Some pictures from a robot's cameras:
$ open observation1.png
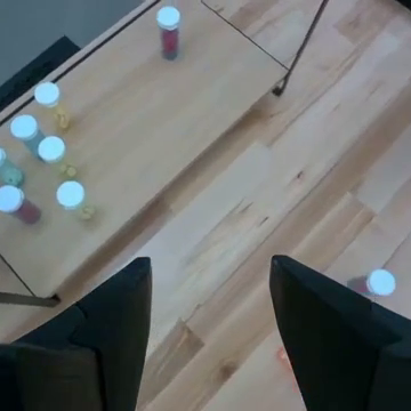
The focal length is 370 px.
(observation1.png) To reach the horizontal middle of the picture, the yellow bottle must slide right.
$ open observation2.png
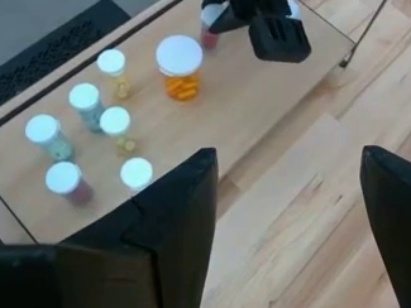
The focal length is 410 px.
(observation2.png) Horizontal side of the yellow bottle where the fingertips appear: right
